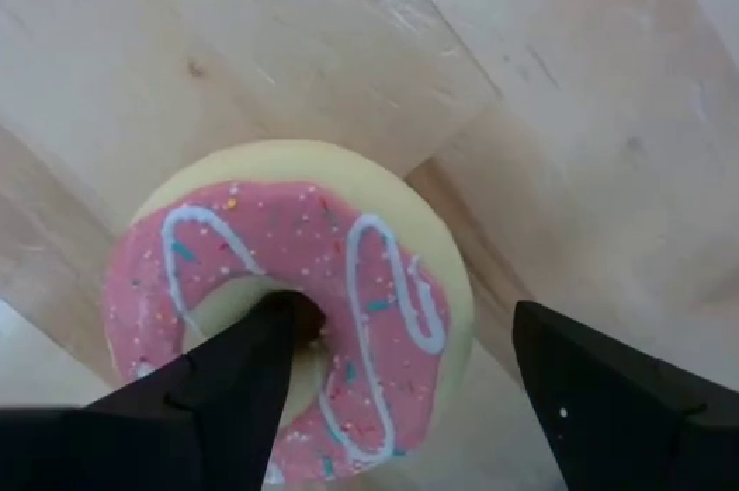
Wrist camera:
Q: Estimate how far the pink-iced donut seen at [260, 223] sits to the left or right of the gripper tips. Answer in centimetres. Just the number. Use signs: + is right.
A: -2.9
